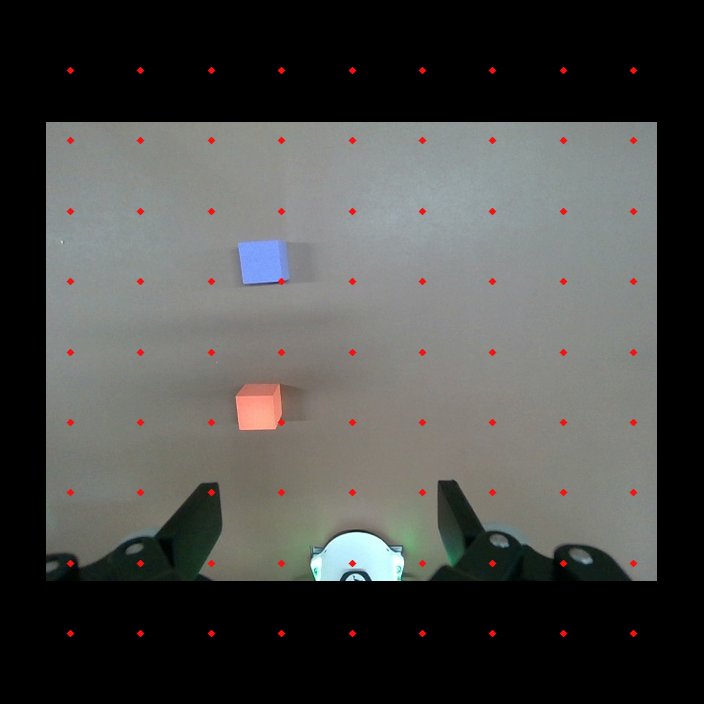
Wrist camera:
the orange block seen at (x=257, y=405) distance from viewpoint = 60.7 centimeters.
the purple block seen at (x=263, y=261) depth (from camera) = 54.5 centimeters.
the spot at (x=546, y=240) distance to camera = 58.1 centimeters.
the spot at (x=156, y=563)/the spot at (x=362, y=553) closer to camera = The spot at (x=156, y=563).
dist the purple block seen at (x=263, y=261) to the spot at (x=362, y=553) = 55.4 centimeters.
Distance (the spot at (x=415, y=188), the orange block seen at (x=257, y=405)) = 42.5 centimeters.
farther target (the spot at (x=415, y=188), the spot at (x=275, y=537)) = The spot at (x=275, y=537).
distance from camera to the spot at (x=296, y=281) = 60.8 centimeters.
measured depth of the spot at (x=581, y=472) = 68.7 centimeters.
